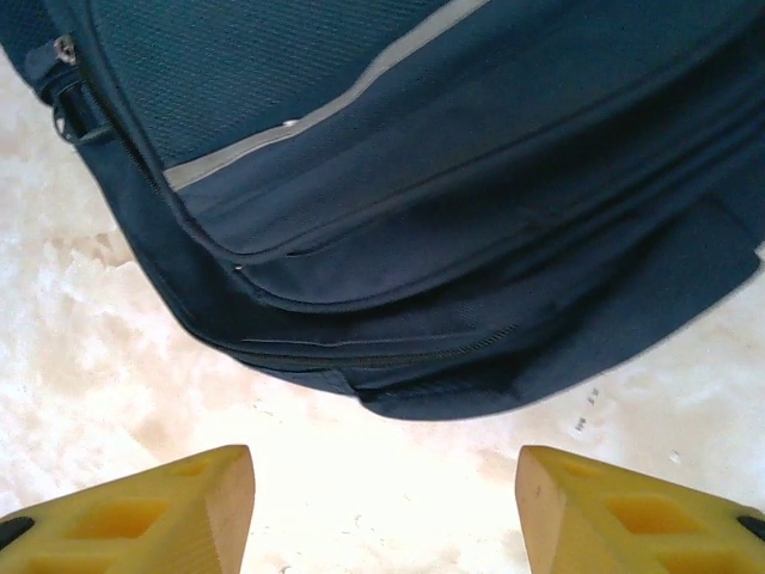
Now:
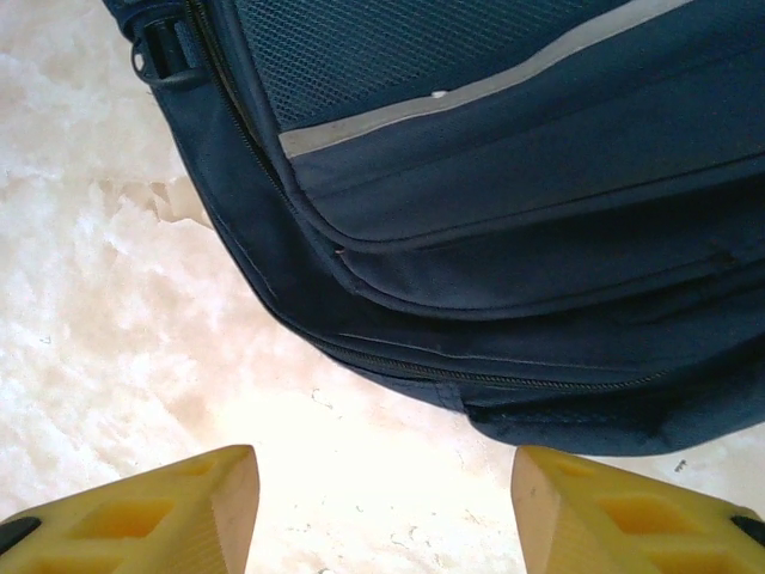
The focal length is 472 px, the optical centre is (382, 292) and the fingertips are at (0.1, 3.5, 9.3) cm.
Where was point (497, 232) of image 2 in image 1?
[358, 228]
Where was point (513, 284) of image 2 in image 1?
[381, 273]
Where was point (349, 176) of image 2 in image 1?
[228, 200]
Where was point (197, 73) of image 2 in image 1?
[107, 128]
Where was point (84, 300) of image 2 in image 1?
[50, 348]
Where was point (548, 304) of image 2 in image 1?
[411, 287]
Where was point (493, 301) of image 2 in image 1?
[368, 291]
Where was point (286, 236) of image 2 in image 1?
[201, 261]
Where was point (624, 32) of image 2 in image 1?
[419, 50]
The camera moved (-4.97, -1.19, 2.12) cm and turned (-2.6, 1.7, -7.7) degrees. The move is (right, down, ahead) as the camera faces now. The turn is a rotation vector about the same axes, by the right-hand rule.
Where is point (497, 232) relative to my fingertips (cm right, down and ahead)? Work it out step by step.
Same point in image 1: (358, 228)
Lens distortion: small
Corrected for the turn = (358, 228) rotated by (2.6, -1.7, 7.7) degrees = (354, 202)
Shift in x = 354 - 497 = -143 px
Pixels from centre = 354 - 382 = -28 px
Depth = (focal length × move right - pixels from centre × move ahead) / shift = (472 × (-4.97) - (-28) × 2.12) / (-143) = (-2345.84 - (-59.36)) / (-143) = -2286.48 / (-143) = 16.0 cm
Right of the camera = (x - centre x) × depth / focal length = (497 - 382) × 16.0 / 472 = 3.9 cm
Down from the camera = (y - centre y) × depth / focal length = (232 - 292) × 16.0 / 472 = -2.0 cm
From the fingertips = (right, down, depth) - fingertips = (3.9, -2.0, 16.0) - (0.1, 3.5, 9.3) = (3.8, -5.5, 6.7) cm
Between the fingers? no
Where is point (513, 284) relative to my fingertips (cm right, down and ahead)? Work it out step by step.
Same point in image 1: (381, 273)
Lens distortion: small
Corrected for the turn = (381, 273) rotated by (2.6, -1.7, 7.7) degrees = (371, 251)
Shift in x = 371 - 513 = -142 px
Pixels from centre = 371 - 382 = -11 px
Depth = (focal length × move right - pixels from centre × move ahead) / shift = (472 × (-4.97) - (-11) × 2.12) / (-142) = (-2345.84 - (-23.32)) / (-142) = -2322.52 / (-142) = 16.4 cm
Right of the camera = (x - centre x) × depth / focal length = (513 - 382) × 16.4 / 472 = 4.6 cm
Down from the camera = (y - centre y) × depth / focal length = (284 - 292) × 16.4 / 472 = -0.3 cm
From the fingertips = (right, down, depth) - fingertips = (4.6, -0.3, 16.4) - (0.1, 3.5, 9.3) = (4.5, -3.8, 7.1) cm
Between the fingers? no
